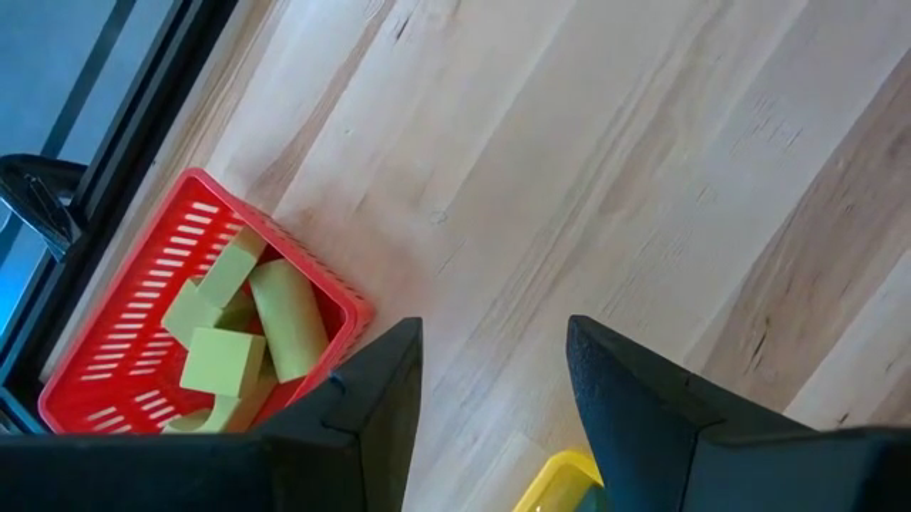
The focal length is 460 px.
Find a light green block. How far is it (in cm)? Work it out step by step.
Position in the image: (225, 276)
Opposite edges: (218, 257), (247, 276)
Size in the image = sqrt((247 - 218)^2 + (276 - 257)^2) = 35 px
Real size ≈ 1.6 cm
Distance from the camera = focal length * real size / size in the image = 460 * 1.6 / 35 = 21.0 cm
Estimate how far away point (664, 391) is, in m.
0.069
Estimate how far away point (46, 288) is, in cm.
28.9
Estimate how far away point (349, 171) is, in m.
0.255
